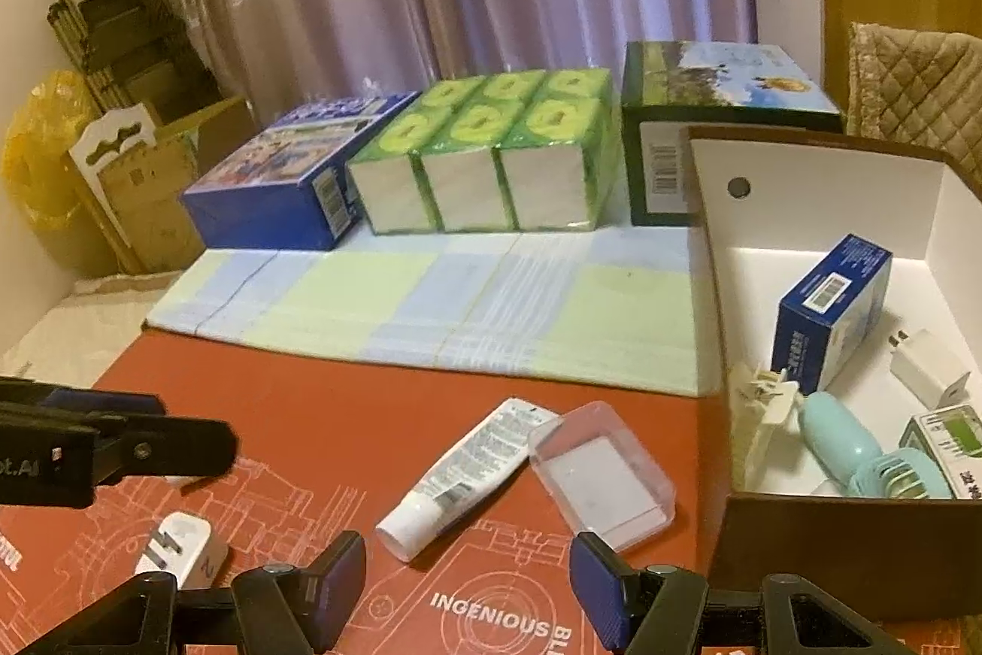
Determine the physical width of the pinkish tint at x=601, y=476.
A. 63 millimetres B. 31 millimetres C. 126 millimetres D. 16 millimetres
A
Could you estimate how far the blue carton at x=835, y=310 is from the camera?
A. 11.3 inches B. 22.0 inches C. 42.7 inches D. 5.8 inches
A
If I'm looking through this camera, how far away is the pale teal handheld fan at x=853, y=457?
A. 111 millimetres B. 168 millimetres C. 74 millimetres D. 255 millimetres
D
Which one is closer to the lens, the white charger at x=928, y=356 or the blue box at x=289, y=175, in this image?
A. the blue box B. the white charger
B
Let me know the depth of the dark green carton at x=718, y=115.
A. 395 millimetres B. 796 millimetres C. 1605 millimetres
A
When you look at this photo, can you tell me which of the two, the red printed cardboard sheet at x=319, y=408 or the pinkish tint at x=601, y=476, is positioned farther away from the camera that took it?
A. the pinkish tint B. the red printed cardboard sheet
B
